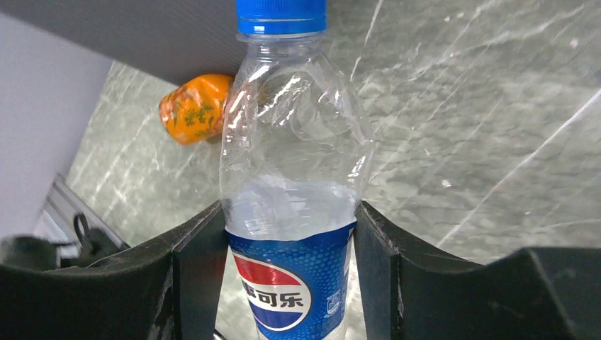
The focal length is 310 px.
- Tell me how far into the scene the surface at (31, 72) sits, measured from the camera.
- about 20.0 in
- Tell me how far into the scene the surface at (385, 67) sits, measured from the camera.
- about 11.3 in
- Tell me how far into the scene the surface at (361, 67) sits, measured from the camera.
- about 11.8 in
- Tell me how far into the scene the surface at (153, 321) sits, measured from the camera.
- about 2.8 in
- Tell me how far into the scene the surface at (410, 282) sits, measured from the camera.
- about 2.7 in
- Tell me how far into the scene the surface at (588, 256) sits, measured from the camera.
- about 1.3 in
